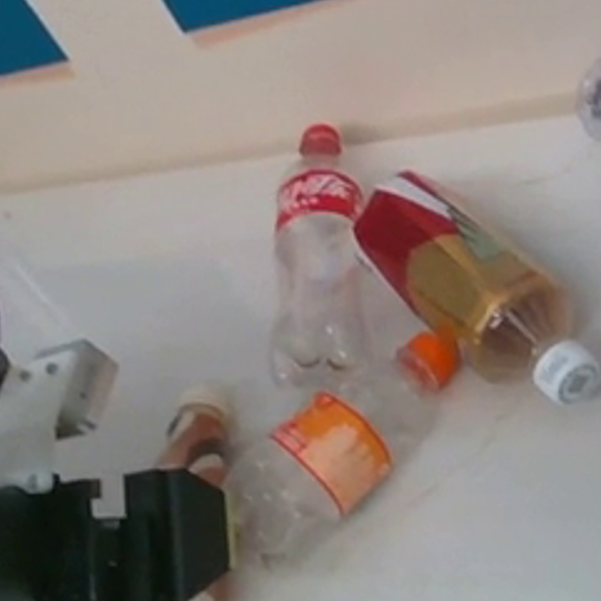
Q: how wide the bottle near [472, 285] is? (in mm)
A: About 62 millimetres.
